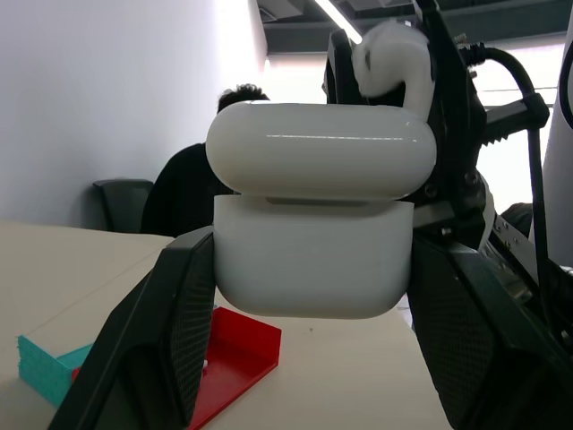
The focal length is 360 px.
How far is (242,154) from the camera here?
7.4cm

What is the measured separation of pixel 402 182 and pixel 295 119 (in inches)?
1.03

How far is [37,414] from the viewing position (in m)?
0.257

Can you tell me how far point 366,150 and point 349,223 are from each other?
0.059ft

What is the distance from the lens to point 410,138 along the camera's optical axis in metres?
0.074

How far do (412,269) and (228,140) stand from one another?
0.056m

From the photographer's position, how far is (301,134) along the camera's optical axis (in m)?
0.073

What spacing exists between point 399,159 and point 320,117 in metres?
0.019

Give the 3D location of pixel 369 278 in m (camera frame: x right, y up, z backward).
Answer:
(0.020, -0.014, -0.082)

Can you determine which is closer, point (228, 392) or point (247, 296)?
point (247, 296)

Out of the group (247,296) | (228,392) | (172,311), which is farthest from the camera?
(228,392)

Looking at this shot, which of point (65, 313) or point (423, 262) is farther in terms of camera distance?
point (65, 313)

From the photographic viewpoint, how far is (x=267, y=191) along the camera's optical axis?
0.079m

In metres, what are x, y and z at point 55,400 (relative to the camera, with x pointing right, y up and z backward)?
(-0.172, -0.138, -0.263)

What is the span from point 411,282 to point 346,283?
2.0 cm

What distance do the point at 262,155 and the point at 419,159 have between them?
0.033m

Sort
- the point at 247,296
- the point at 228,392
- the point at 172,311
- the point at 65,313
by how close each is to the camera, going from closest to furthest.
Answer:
the point at 172,311
the point at 247,296
the point at 228,392
the point at 65,313

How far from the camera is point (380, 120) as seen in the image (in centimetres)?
7.5

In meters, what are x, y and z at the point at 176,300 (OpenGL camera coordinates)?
(-0.020, -0.015, -0.064)

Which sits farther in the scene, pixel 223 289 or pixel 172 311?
pixel 223 289

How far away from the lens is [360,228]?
82 mm

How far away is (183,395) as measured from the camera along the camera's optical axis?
0.217ft

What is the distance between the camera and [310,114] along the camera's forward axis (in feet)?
0.246
